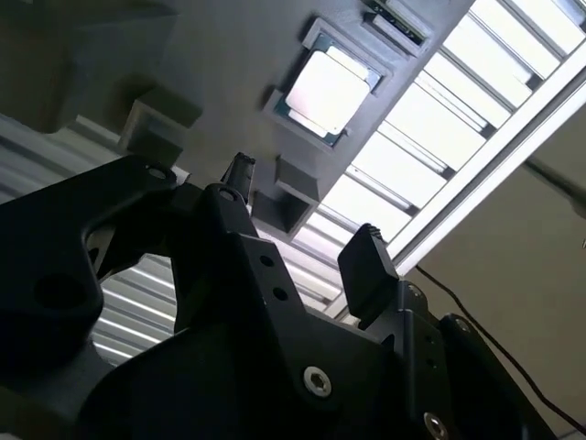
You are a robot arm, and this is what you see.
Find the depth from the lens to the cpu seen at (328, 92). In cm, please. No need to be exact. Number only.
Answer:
22
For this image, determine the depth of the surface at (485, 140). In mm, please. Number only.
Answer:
264
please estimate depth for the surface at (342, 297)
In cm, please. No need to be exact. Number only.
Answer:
34
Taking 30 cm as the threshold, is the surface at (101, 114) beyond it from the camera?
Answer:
No
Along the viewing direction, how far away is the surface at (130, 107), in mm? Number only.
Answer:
241
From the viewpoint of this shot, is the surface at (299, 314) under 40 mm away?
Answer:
No
